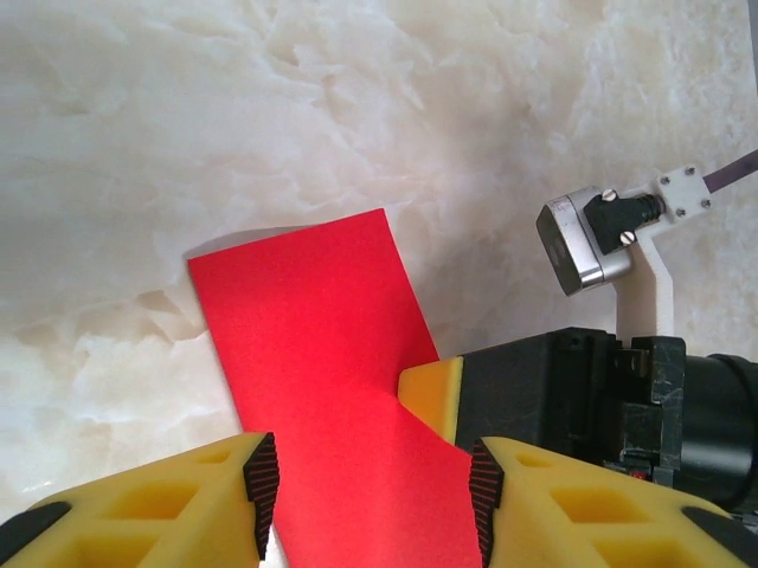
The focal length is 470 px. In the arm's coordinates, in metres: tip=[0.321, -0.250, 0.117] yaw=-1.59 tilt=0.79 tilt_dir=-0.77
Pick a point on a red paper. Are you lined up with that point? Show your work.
Red paper: at (314, 316)
Spot straight below the gripper: (223, 396)
Gap right in the image ≈ 0.037 m
Gap up in the image ≈ 0.031 m
Image right, in the arm's axes = (cos(yaw), sin(yaw)) = (cos(-1.59), sin(-1.59)) = (-0.019, -1.000)
Image up, in the arm's axes = (-sin(yaw), cos(yaw)) = (1.000, -0.019)
Move = gap right · image right + gap up · image up = 0.037 · (-0.019, -1.000) + 0.031 · (1.000, -0.019) = (0.030, -0.038) m
New position = tip + move = (0.321, -0.250) + (0.030, -0.038) = (0.351, -0.288) m
Distance to move = √(0.030² + (-0.038)²) = 0.048 m
Lined up (within 0.02 m)? 0.048 ≥ 0.02, so no
